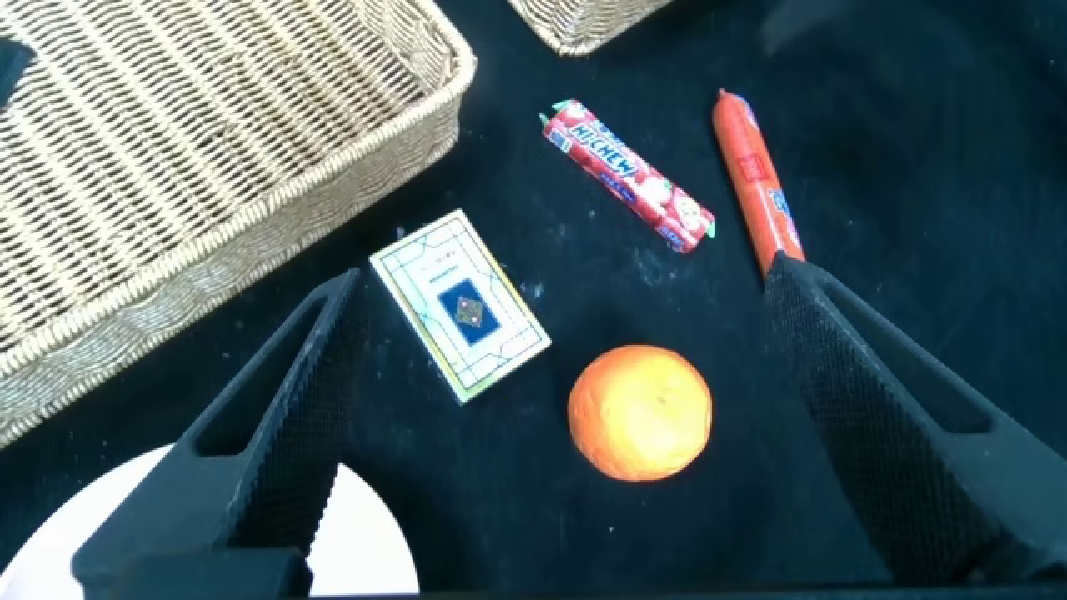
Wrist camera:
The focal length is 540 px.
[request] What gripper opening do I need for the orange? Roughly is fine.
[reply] 7 cm
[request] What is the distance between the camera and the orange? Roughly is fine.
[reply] 25 cm
